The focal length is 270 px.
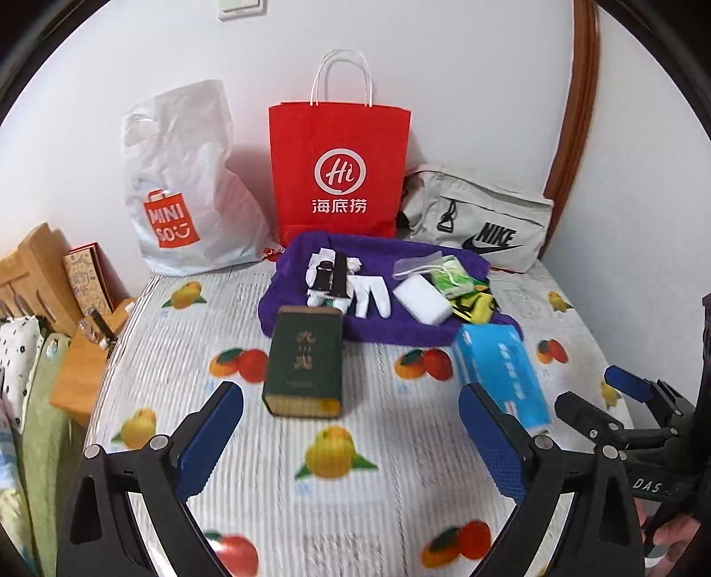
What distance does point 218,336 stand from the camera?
1.174 feet

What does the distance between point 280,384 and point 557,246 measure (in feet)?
2.675

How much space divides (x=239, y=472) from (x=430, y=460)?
21.0 centimetres

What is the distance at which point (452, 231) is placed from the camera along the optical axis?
475mm

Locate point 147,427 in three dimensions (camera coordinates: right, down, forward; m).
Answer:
(-0.255, 0.149, 0.247)

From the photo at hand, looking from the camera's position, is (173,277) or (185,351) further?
(173,277)

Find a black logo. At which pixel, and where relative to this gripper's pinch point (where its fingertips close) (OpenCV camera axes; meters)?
[486,243], offset (0.267, -0.164, 0.348)

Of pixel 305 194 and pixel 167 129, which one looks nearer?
pixel 167 129

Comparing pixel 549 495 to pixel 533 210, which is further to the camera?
pixel 533 210

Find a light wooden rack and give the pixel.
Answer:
(40, 271)

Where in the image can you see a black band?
(340, 275)

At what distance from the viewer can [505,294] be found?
0.469 metres

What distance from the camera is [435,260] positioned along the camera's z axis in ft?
1.383

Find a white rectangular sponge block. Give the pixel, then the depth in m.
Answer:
(423, 300), 0.381 m

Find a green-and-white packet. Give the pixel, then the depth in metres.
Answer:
[453, 277], 0.394 metres

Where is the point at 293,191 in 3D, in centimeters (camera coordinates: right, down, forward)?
(-9.9, -20.2, 43.1)

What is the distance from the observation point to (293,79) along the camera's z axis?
0.366 metres

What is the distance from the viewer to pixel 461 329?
340 mm

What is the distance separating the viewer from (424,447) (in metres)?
0.273

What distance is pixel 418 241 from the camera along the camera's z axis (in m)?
0.528

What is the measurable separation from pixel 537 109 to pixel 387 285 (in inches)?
24.11

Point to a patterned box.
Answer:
[89, 279]

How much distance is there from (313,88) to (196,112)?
249 mm
